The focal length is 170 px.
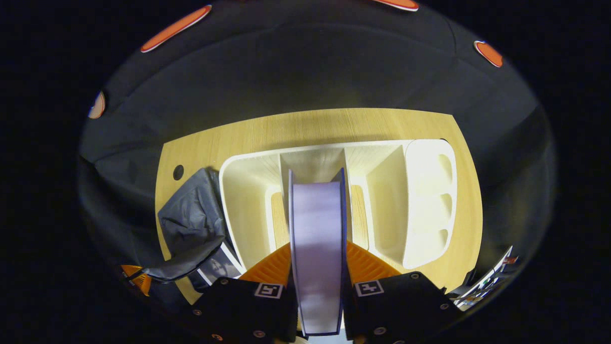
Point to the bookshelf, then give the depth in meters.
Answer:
(422, 193), 0.180 meters

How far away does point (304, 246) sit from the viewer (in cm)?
10.4

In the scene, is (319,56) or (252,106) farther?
(252,106)

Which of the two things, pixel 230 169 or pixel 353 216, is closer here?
pixel 230 169

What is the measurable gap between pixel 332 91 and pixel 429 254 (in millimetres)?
420

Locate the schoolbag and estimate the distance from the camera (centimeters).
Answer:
(191,218), 31.4 centimeters

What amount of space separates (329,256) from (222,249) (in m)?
0.323

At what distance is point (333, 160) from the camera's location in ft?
0.757

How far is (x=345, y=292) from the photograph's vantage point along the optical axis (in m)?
0.068

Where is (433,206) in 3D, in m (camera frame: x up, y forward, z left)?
(-0.058, 0.183, -0.191)

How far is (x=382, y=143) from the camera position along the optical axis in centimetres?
19.0

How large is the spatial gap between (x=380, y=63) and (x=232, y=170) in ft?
1.066

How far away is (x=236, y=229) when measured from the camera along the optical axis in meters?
0.216

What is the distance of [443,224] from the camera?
172mm

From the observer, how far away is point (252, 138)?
419 millimetres

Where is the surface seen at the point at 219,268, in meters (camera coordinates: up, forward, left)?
(-0.259, 0.282, 0.212)

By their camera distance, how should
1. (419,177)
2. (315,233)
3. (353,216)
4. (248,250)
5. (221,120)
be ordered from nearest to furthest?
(315,233)
(419,177)
(248,250)
(353,216)
(221,120)

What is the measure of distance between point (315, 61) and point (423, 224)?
0.343 meters

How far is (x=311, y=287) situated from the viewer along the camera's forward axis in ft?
0.293
